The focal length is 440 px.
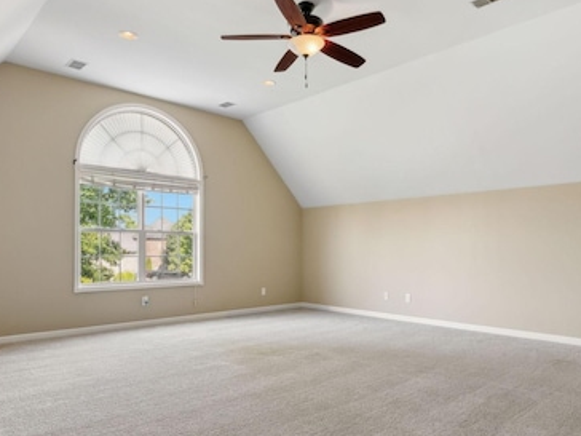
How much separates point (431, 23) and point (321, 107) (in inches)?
94.3

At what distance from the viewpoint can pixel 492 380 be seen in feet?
11.7

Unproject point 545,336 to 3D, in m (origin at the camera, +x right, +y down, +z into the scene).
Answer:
(3.19, 1.48, 5.21)

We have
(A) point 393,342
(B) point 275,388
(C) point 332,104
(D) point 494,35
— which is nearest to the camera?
(B) point 275,388

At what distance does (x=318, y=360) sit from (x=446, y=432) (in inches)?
74.1

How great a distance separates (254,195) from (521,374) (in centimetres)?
506

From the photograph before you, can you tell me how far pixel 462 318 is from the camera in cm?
601

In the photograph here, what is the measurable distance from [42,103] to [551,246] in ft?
21.3

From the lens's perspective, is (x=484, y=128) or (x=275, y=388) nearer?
(x=275, y=388)

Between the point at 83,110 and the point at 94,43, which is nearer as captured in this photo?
the point at 94,43

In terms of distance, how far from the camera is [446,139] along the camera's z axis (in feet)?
18.7

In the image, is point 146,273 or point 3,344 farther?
point 146,273

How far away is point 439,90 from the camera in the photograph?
5.16m

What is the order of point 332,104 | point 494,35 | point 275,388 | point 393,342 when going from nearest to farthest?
point 275,388, point 494,35, point 393,342, point 332,104

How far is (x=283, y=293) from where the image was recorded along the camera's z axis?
8002 mm

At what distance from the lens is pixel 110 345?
496 cm

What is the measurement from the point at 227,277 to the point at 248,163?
196 cm

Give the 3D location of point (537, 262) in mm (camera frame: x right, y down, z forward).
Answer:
(3138, 581, 5389)

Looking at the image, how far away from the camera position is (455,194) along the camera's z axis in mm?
6304

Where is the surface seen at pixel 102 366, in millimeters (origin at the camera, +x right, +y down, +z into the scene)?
(-1774, 1423, 4114)

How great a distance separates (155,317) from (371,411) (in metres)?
4.29

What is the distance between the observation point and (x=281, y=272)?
26.2ft

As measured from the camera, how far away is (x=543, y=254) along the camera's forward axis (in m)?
5.35
